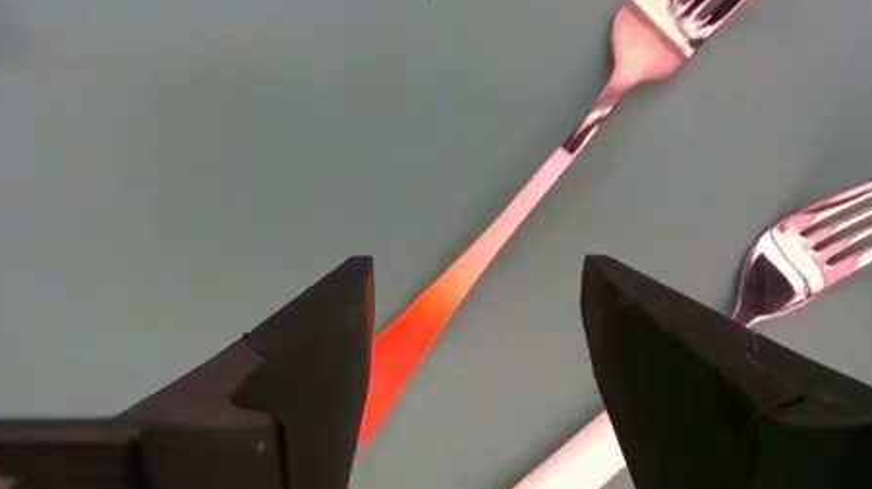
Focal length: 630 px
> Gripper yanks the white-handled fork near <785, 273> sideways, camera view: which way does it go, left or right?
Left.
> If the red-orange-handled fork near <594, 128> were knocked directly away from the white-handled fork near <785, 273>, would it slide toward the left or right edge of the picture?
Left.
